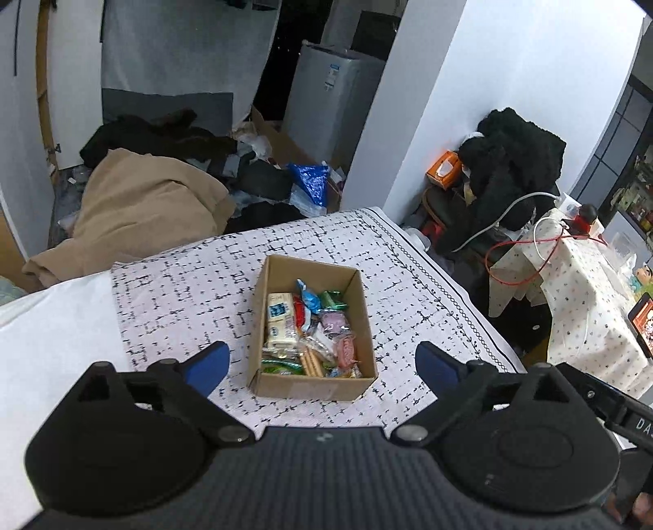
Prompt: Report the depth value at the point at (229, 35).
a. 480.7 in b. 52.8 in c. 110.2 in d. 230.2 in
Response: b.

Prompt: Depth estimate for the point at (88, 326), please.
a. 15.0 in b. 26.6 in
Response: a.

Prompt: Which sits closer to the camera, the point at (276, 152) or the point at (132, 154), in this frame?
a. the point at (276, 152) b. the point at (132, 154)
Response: b.

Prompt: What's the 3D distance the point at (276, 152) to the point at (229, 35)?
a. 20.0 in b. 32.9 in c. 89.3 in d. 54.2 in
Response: b.

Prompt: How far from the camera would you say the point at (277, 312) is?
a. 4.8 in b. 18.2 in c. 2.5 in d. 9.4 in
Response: b.

